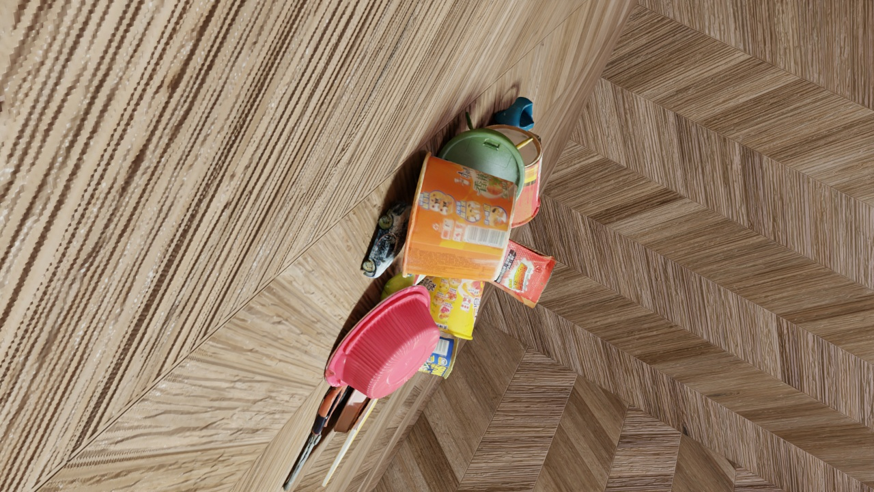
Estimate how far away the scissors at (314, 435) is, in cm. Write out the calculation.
Edge pixels: (340, 386), (282, 489)
Actual span parallel to the image plane ≈ 17.8 cm
Apparent span = √((340 - 282)² + (489 - 386)²) = 118 px
Focal length ≈ 630 px
Distance from the camera = focal length × actual span / apparent span = 630 × 17.8 / 118 = 95.0 cm
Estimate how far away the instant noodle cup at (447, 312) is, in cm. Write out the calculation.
Edge pixels: (418, 283), (484, 283)
Actual span parallel to the image plane ≈ 12.1 cm
Apparent span = 484 - 418 = 66 px
Distance from the camera = focal length × actual span / apparent span = 630 × 12.1 / 66 = 115.5 cm
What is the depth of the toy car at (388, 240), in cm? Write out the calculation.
Edge pixels: (402, 202), (373, 278)
Actual span parallel to the image plane ≈ 9.6 cm
Apparent span = √((402 - 373)² + (278 - 202)²) = 81 px
Distance from the camera = focal length × actual span / apparent span = 630 × 9.6 / 81 = 74.7 cm
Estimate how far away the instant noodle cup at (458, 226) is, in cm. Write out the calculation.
Edge pixels: (464, 166), (444, 278)
Actual span parallel to the image plane ≈ 13.5 cm
Apparent span = √((464 - 444)² + (278 - 166)²) = 114 px
Distance from the camera = focal length × actual span / apparent span = 630 × 13.5 / 114 = 74.6 cm
